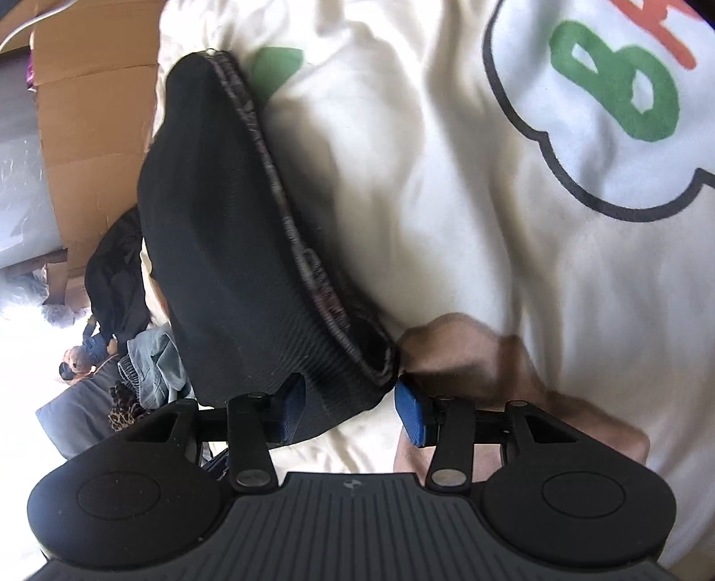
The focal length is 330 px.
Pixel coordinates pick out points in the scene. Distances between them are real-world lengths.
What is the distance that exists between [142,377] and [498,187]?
744mm

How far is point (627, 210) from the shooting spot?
7.0cm

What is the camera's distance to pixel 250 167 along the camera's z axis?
0.474 feet

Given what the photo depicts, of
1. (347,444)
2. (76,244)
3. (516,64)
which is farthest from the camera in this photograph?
(76,244)

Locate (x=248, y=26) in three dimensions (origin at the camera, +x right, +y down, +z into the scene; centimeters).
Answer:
(-7.0, -18.2, 15.3)

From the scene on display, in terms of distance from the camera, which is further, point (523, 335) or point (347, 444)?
point (347, 444)

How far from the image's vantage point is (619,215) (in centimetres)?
7.2

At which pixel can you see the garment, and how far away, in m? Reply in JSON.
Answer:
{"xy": [223, 223], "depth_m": 0.151}

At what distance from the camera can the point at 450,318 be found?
0.113 metres

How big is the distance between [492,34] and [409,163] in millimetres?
59

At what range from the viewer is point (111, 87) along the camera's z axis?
31.6 cm

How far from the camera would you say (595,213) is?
0.078 metres

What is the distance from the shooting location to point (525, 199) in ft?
0.301

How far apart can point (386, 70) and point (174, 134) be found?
0.496 ft

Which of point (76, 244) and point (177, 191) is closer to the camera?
point (177, 191)

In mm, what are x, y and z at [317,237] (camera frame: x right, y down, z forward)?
(-18, -31, 155)

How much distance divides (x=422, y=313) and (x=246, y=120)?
133mm

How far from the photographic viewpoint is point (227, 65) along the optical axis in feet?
0.529
